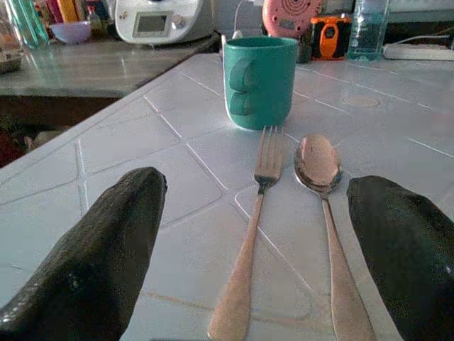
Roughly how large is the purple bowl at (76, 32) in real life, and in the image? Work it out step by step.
Actual span ≈ 11.4 cm
Edges: (55, 34), (90, 31)
Span in the image = √((90 - 55)² + (34 - 31)²) = 35 px
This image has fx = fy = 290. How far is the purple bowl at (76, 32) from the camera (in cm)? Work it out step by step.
Distance = focal length × actual span / span in the image = 290 × 11.4 / 35 = 94.5 cm
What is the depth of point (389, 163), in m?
0.253
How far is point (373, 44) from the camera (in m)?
0.582
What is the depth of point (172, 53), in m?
0.762
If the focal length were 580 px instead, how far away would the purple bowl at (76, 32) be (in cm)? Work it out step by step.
Distance = focal length × actual span / span in the image = 580 × 11.4 / 35 = 188.9 cm
